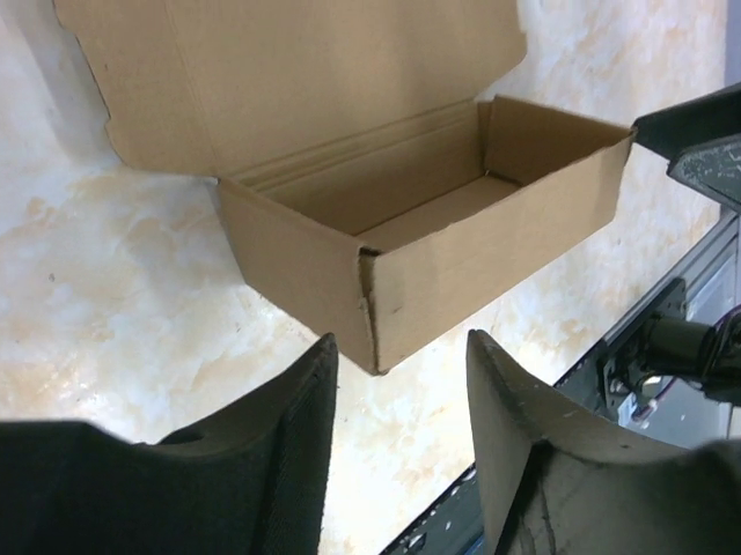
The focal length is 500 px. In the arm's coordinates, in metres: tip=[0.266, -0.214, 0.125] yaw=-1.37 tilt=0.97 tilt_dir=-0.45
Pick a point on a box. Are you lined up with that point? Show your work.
Box: pixel (409, 193)
Spot straight below the gripper: (343, 322)
Gap right in the picture: about 0.102 m
Gap up in the picture: about 0.046 m
Picture right, in the arm's axes = (cos(yaw), sin(yaw)) = (cos(-1.37), sin(-1.37)) = (0.199, -0.980)
Picture up, in the arm's axes = (-sin(yaw), cos(yaw)) = (0.980, 0.199)
Move = gap right * picture right + gap up * picture up = 0.102 * (0.199, -0.980) + 0.046 * (0.980, 0.199) = (0.065, -0.091) m
New position = tip + move = (0.266, -0.214) + (0.065, -0.091) = (0.331, -0.305) m
Distance to move = sqrt(0.065^2 + (-0.091)^2) = 0.112 m
Lined up (within 0.02 m)? 0.112 >= 0.02, so no
